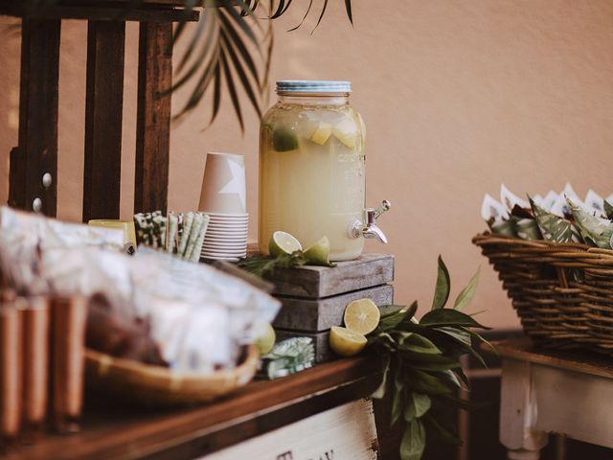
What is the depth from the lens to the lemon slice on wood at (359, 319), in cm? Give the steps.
Opposite edges: (364, 298), (364, 335)
Actual size across the line of sight: about 5.6 cm
Size in the image = 335 - 298 = 37 px
Focal length: about 1410 px
Distance = focal length * actual size / size in the image = 1410 * 5.6 / 37 = 213.4 cm
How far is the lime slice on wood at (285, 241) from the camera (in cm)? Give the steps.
Opposite edges: (268, 248), (302, 248)
Actual size across the line of sight: about 5.0 cm
Size in the image = 302 - 268 = 34 px
Distance = focal length * actual size / size in the image = 1410 * 5.0 / 34 = 207.4 cm
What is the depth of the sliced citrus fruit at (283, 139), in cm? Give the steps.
Opposite edges: (271, 139), (298, 140)
Actual size across the line of sight: about 4.0 cm
Size in the image = sqrt((298 - 271)^2 + (140 - 139)^2) = 27 px
Distance = focal length * actual size / size in the image = 1410 * 4.0 / 27 = 208.9 cm
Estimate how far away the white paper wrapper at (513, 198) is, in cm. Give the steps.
Opposite edges: (499, 189), (529, 208)
Actual size across the line of sight: about 6.3 cm
Size in the image = sqrt((529 - 499)^2 + (208 - 189)^2) = 36 px
Distance = focal length * actual size / size in the image = 1410 * 6.3 / 36 = 246.8 cm
